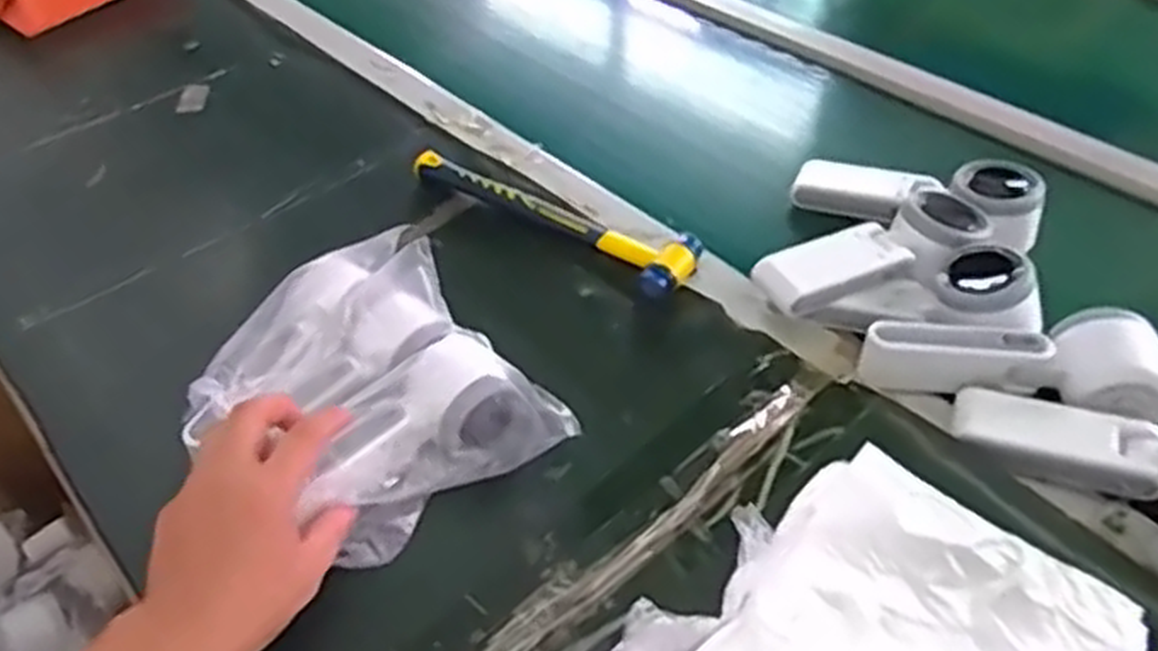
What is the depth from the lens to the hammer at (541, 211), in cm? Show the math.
Edge pixels: (415, 173), (695, 272)
Real size across the line of sight ≈ 22.8 cm
Size in pixels = √((695 − 415)² + (272 − 173)²) = 297 px
Focal length ≈ 950 px
Distance from the camera = focal length × real size / size in pixels = 950 × 22.8 / 297 = 72.9 cm
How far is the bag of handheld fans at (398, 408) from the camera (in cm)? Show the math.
Edge pixels: (185, 447), (432, 245)
Real size across the line of sight ≈ 18.9 cm
Size in pixels = √((432 − 185)² + (447 − 245)²) = 319 px
Distance from the camera = focal length × real size / size in pixels = 950 × 18.9 / 319 = 56.3 cm
